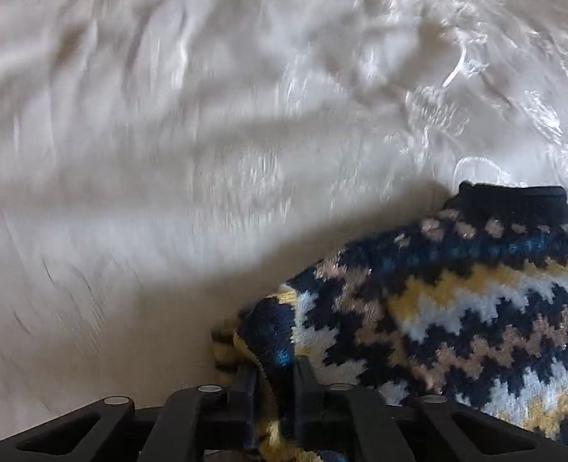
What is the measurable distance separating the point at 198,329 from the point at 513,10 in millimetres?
629

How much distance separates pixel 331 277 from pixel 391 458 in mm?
98

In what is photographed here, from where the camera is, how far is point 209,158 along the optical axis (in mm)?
205

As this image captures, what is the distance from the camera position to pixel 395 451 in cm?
6.9

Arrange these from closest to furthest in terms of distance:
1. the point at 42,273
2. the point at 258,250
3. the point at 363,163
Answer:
the point at 42,273
the point at 258,250
the point at 363,163

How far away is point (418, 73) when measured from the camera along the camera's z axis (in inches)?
11.97

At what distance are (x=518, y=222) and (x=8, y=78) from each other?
0.969 ft

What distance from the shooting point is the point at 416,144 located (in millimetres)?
253

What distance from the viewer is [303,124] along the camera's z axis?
0.235 metres

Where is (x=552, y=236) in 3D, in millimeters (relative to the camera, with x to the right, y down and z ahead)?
(139, 0, 189)

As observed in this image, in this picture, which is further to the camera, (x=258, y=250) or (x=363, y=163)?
(x=363, y=163)

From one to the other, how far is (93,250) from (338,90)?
0.180 m

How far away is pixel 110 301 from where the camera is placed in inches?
6.11

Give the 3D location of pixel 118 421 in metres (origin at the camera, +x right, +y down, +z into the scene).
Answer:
(-0.035, 0.040, 0.079)

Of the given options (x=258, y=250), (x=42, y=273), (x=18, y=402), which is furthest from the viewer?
(x=258, y=250)

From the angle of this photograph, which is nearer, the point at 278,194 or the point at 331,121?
the point at 278,194

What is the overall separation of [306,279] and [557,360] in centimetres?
11.7

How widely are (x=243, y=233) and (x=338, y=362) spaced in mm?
72

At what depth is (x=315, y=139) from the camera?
0.231m

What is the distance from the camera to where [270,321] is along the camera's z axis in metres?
0.138

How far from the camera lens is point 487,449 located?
7.2 cm

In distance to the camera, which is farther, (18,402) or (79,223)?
(79,223)

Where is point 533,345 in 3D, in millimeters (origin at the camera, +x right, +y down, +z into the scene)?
(106, 46, 153)
